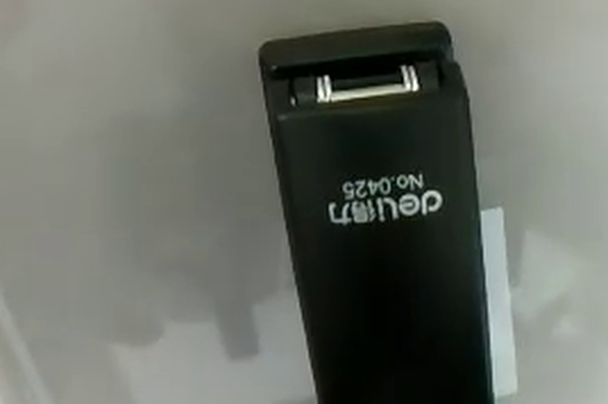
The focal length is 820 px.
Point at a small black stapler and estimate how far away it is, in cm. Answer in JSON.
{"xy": [393, 364], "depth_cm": 14.0}
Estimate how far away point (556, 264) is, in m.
0.180
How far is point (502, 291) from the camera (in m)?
0.179
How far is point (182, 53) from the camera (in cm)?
14.1
